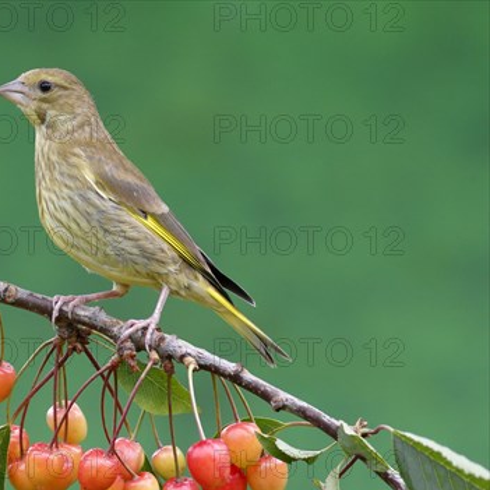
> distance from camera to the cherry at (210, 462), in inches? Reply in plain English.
The camera's distance to the cherry at (210, 462) comes out to 27.9 in.
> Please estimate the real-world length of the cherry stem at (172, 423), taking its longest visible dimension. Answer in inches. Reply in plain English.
In real life, the cherry stem at (172, 423) is about 1.4 in long.
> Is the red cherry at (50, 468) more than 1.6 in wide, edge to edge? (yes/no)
no
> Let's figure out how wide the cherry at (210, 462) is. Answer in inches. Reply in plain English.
The cherry at (210, 462) is roughly 0.7 in across.
